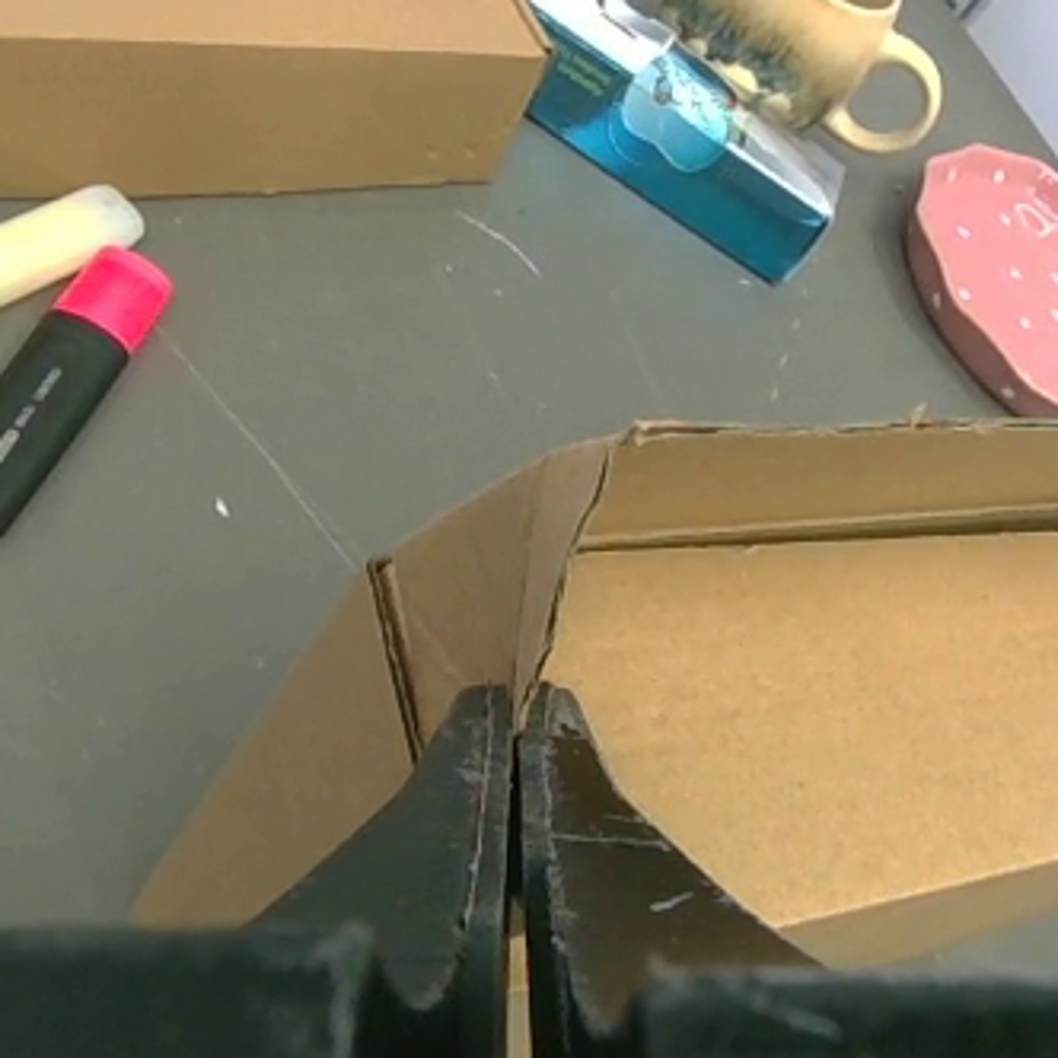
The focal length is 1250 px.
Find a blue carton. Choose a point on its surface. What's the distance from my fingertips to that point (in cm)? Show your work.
Where the fingertips would meet: at (517, 720), depth ≈ 14.9 cm
Blue carton: at (626, 94), depth ≈ 52.8 cm
Ahead = object depth - fingertip depth = 52.8 - 14.9 = 37.9 cm
Right of the fingertips ≈ 4.9 cm
Down from the fingertips ≈ -21.7 cm
Total distance = √(ahead² + right² + down²) = √(37.9² + 4.9² + (-21.7)²) = 43.9 cm
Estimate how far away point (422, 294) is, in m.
0.459
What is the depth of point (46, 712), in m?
0.324
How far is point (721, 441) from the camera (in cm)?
15.8
